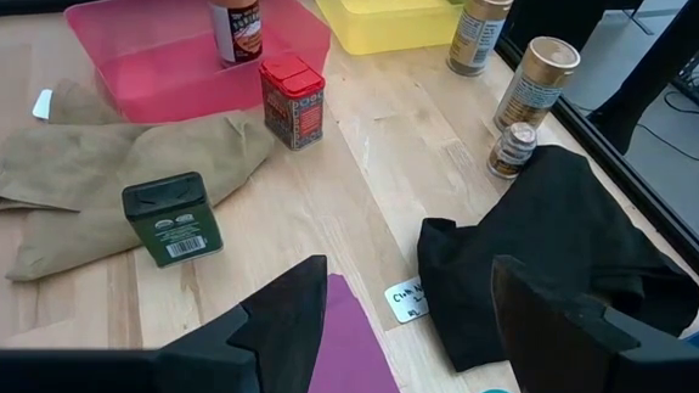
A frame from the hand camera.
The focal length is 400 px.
### Using clock directions with 12 straight ahead, is the black cloth seen at [557, 224] nearer 3 o'clock or 9 o'clock for someone behind the camera facing the same way?
Options: 9 o'clock | 3 o'clock
3 o'clock

### Suppose a camera move to centre the green tin seen at [168, 212] is too large. Which side of centre will the green tin seen at [168, 212] end up on, left or right?
Options: left | right
right

